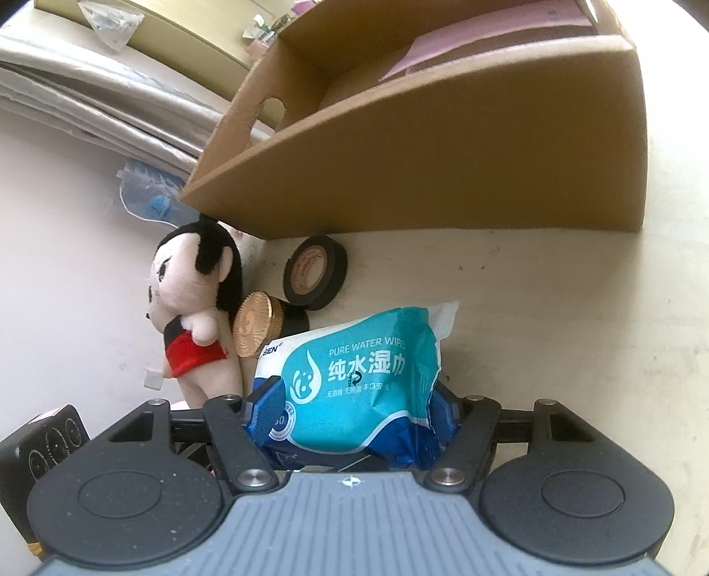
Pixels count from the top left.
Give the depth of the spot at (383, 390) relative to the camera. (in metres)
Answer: About 0.108 m
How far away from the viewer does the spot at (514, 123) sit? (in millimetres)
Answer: About 103 mm
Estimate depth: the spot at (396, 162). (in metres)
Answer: About 0.158 m
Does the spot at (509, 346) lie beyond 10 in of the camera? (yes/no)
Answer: No
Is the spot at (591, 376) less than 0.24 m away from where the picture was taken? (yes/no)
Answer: Yes
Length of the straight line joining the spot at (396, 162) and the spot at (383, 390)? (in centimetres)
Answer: About 11.3 cm
